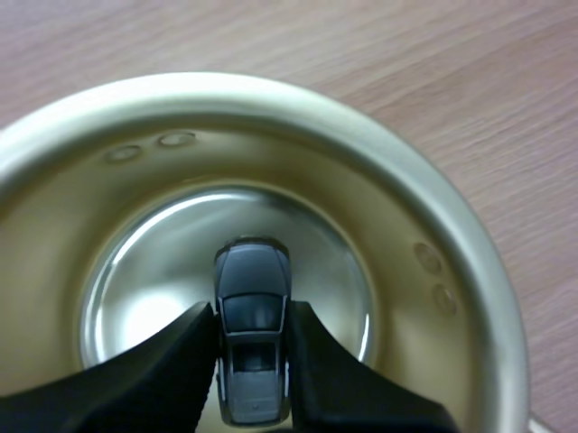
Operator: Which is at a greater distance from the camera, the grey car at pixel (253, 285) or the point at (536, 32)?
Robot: the point at (536, 32)
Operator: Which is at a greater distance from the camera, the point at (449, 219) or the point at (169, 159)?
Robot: the point at (169, 159)
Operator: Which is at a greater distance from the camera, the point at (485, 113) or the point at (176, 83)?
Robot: the point at (485, 113)
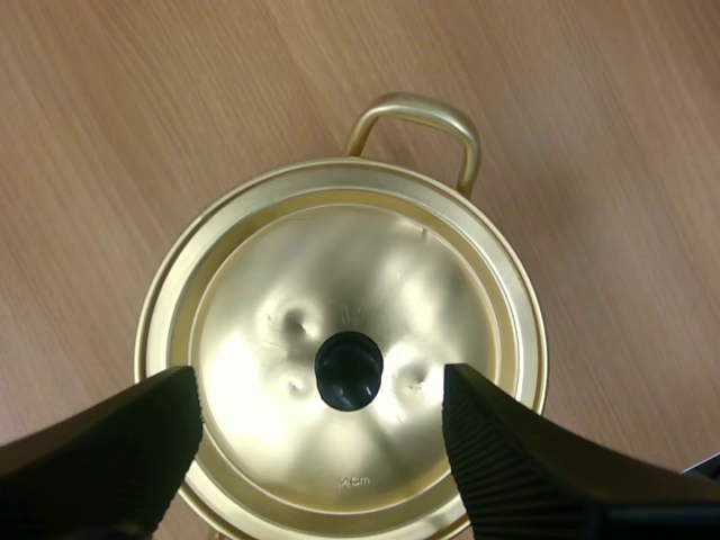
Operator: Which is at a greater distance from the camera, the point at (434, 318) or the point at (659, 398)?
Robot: the point at (659, 398)
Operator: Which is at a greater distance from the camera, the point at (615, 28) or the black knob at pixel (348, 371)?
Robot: the point at (615, 28)
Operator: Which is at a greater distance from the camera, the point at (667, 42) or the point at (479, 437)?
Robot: the point at (667, 42)
